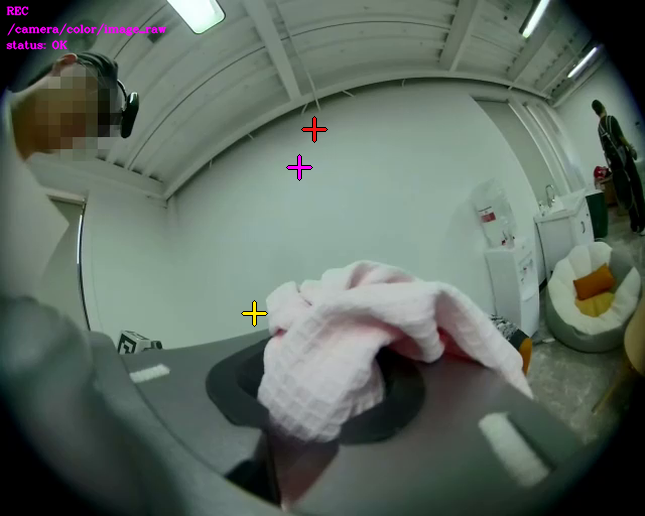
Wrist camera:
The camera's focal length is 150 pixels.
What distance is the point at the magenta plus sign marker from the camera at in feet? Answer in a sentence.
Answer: I'd estimate 4.3 ft.
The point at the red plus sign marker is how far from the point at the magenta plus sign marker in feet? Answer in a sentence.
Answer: That's roughly 1.7 ft.
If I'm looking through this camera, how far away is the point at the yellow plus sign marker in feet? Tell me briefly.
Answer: 4.3 ft, roughly.
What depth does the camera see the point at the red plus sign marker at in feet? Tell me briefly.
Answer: Around 4.3 ft.
